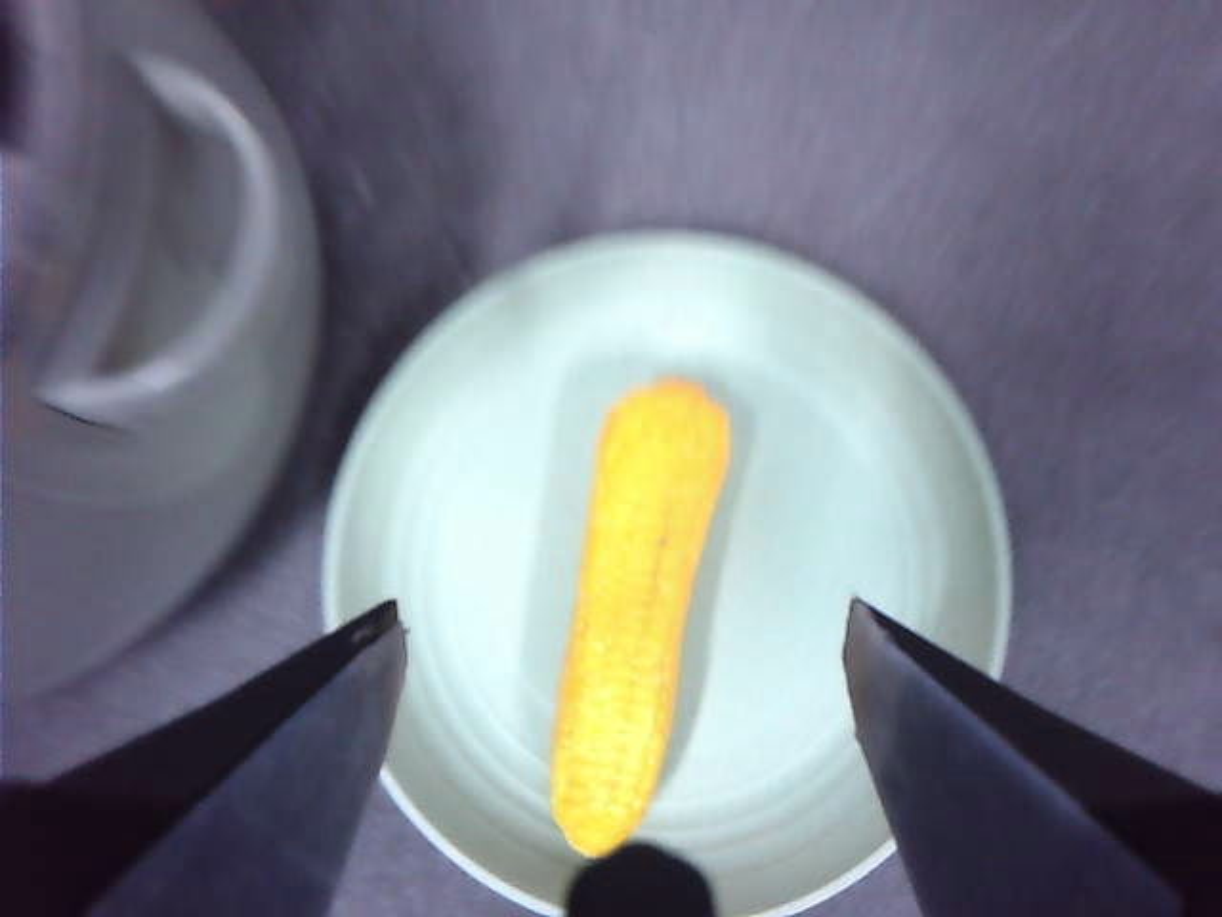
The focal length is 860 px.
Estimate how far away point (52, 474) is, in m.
0.183
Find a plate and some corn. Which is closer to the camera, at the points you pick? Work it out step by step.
Plate: pixel (862, 476), depth ~ 27.5 cm
Corn: pixel (640, 604), depth ~ 23.9 cm
Depths: 23.9 < 27.5
Closer: corn
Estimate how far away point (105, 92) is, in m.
0.170
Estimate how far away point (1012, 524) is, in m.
0.277
